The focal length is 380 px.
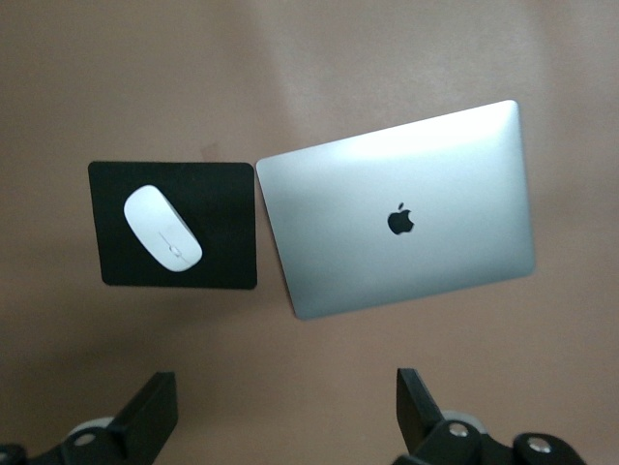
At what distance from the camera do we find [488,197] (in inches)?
17.40

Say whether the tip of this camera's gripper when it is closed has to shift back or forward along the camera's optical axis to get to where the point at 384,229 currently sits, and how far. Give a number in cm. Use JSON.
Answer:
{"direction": "forward", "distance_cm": 29.1}

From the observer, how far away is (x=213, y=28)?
0.42 m

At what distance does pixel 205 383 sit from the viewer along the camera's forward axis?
524 mm

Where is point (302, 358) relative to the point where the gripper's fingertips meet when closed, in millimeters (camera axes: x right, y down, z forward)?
(-4, 103, 344)

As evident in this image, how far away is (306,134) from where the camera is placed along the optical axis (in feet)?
1.44

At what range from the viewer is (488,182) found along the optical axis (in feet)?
1.44

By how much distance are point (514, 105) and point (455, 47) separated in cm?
9.2

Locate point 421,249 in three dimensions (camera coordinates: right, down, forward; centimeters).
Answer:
(13.3, 1.6, 46.0)

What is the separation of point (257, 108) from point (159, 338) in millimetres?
332

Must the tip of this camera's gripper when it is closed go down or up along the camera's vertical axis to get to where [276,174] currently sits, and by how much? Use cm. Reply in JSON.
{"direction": "up", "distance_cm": 13.5}

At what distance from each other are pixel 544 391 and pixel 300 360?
1.098 ft

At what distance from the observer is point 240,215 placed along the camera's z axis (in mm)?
464

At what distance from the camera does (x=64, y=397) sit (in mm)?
540

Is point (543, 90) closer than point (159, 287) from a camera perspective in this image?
Yes

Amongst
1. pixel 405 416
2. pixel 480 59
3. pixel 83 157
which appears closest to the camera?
pixel 405 416

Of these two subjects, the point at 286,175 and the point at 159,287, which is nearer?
the point at 286,175

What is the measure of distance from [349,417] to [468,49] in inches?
19.28

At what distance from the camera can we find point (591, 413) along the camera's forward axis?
510 millimetres

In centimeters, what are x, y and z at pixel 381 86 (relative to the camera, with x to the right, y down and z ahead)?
(7.8, -17.0, 42.3)

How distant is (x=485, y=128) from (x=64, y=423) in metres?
0.70

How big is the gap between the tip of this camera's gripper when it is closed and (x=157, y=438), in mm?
56

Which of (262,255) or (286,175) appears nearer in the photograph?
(286,175)

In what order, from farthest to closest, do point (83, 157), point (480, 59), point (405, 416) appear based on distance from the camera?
point (83, 157)
point (480, 59)
point (405, 416)

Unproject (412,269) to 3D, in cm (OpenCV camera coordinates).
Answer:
(12.4, 4.1, 46.7)

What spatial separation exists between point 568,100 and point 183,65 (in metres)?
0.44

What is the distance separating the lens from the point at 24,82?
438 mm
